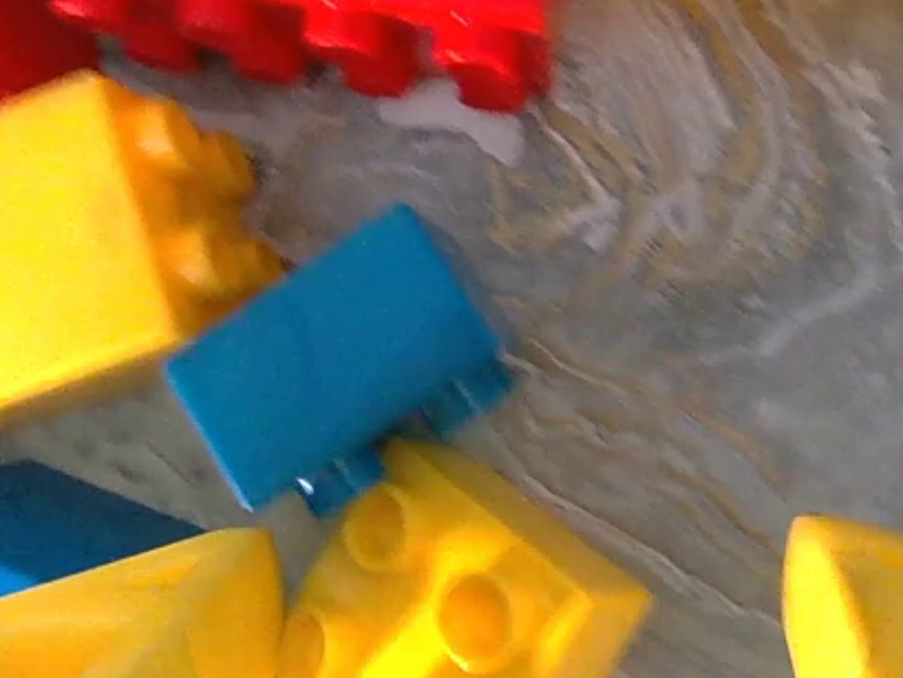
Horizontal move in the image needed to bring the yellow lego at (x=27, y=250) to the blue lego at (x=372, y=339): right.
If the yellow brick at (x=455, y=637) were picked up and set down at the yellow lego at (x=27, y=250), it would have traveled across the image to the left.
The yellow brick at (x=455, y=637) is the target; the vertical direction the yellow lego at (x=27, y=250) needs to travel in the image is down.
